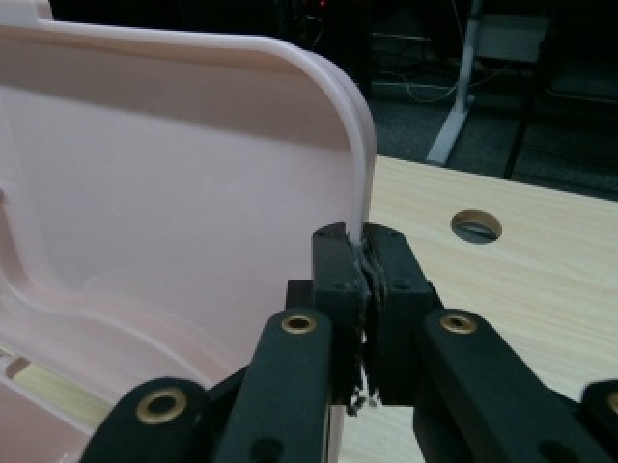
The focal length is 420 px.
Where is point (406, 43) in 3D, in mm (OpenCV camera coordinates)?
(492, -947, 2092)

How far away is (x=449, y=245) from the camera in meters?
0.409

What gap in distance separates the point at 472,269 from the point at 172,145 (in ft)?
1.022

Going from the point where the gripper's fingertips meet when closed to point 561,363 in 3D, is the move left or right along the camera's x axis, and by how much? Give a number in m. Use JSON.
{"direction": "right", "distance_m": 0.181}

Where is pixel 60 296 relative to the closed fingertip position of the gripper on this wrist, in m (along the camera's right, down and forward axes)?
(-0.147, 0.029, 0.120)

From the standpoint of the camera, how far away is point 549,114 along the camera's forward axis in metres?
1.658

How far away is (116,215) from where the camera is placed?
192mm

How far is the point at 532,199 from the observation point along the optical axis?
1.457 feet

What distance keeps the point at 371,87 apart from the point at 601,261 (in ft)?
5.364

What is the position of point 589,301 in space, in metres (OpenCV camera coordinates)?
(0.239, 0.060, 0.350)

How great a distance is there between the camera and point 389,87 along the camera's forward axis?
1.922 metres

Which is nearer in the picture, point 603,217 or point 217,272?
point 217,272

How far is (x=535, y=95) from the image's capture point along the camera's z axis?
1066 millimetres

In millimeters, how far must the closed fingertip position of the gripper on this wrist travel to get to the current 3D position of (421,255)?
309

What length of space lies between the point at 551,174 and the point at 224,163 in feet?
5.051

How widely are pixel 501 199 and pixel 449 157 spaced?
1143mm

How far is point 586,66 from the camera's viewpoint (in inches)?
40.80

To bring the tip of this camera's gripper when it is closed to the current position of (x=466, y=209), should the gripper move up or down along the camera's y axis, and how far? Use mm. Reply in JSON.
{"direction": "up", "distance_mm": 30}

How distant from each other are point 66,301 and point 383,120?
1652mm

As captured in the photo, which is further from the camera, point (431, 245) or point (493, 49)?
point (493, 49)

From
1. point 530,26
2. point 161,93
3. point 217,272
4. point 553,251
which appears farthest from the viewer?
point 530,26

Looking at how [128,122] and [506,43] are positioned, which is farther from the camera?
[506,43]

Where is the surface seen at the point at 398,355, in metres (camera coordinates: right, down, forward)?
(0.017, 0.023, 0.077)

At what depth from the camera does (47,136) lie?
0.187 m

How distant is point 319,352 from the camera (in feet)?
0.205

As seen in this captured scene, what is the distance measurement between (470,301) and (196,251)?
0.268 meters

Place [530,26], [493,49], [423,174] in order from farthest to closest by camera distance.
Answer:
[493,49]
[530,26]
[423,174]
